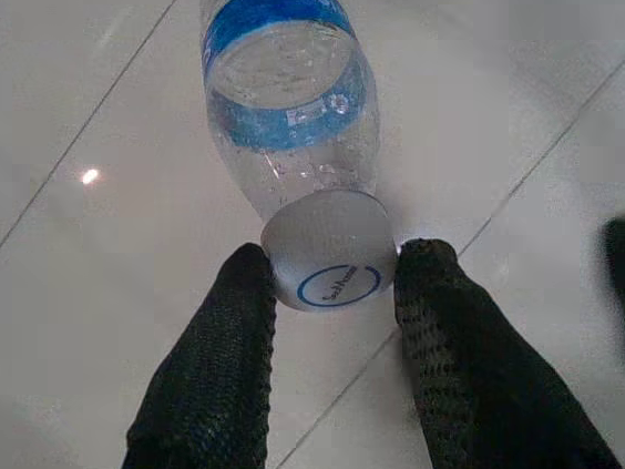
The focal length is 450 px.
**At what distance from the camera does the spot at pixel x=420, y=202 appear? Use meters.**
Depth: 0.586 m.

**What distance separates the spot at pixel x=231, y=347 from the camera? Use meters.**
Roughly 0.065 m.

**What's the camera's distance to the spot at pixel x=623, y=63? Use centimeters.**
55.1 cm, roughly.

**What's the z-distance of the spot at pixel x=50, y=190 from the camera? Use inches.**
Somewhere near 26.9 in.

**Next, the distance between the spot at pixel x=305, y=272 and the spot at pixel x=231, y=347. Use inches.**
1.4 in

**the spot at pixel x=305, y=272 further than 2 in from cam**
yes

